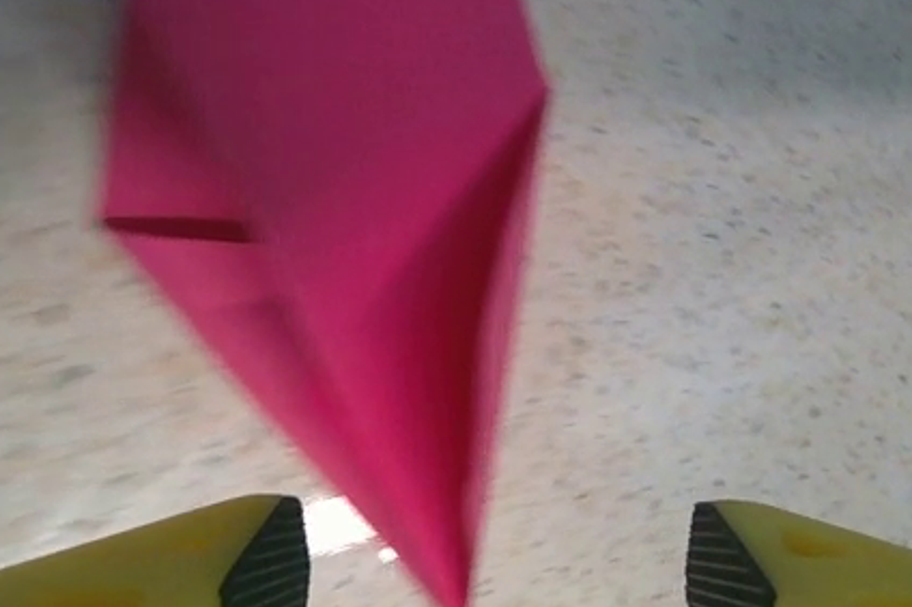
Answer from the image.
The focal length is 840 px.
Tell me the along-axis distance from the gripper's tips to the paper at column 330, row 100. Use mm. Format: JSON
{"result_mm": 83}
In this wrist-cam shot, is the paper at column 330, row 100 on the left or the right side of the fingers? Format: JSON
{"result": "left"}
